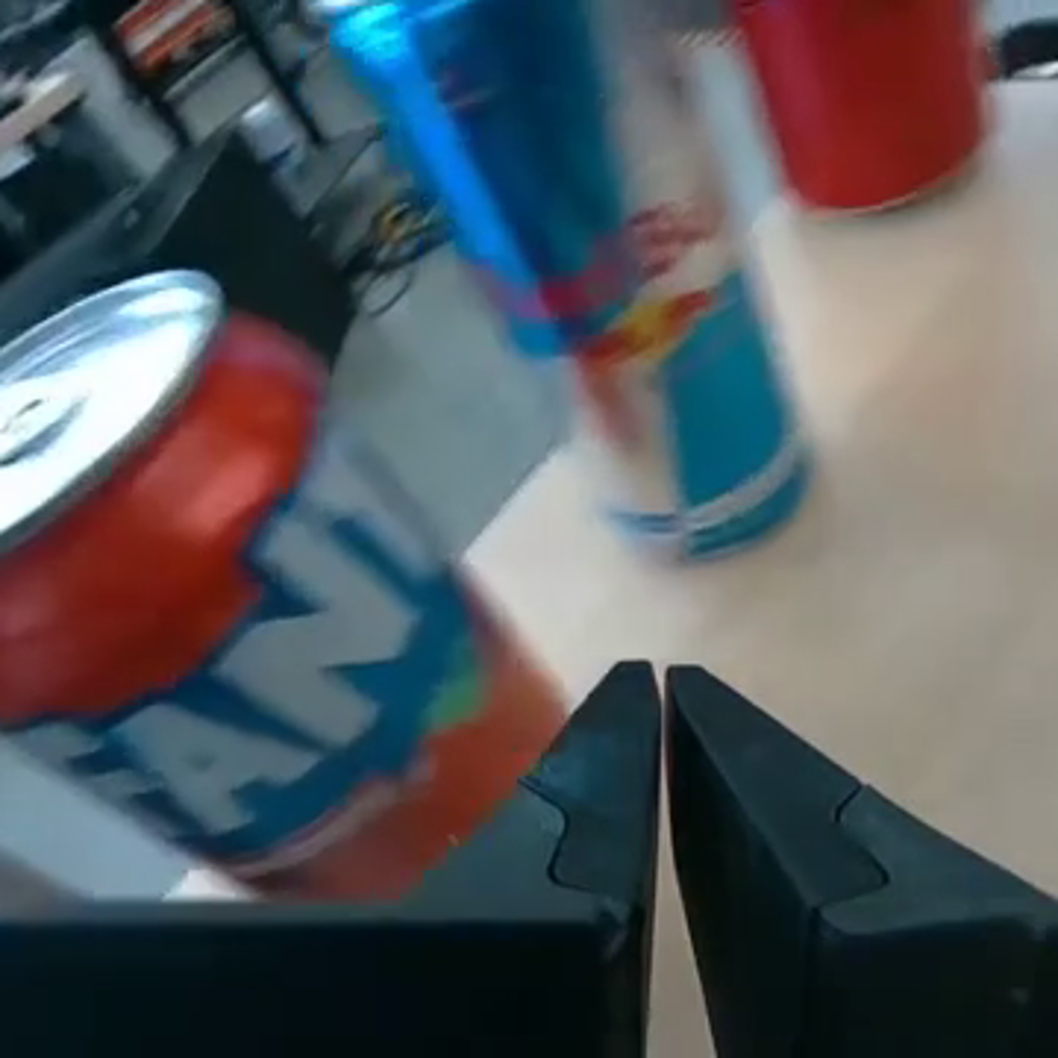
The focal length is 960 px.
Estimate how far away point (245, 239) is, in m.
2.23
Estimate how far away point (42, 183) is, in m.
2.38
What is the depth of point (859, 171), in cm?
26.7
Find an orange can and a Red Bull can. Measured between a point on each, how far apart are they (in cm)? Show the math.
Orange can: at (168, 586), depth ≈ 10.8 cm
Red Bull can: at (527, 89), depth ≈ 14.1 cm
Difference across the image ≈ 8.2 cm
Depth difference = 14.1 - 10.8 = 3.3 cm
Distance = sqrt(difference across the image^2 + depth difference^2) = sqrt(8.2^2 + 3.3^2) = 8.8 cm
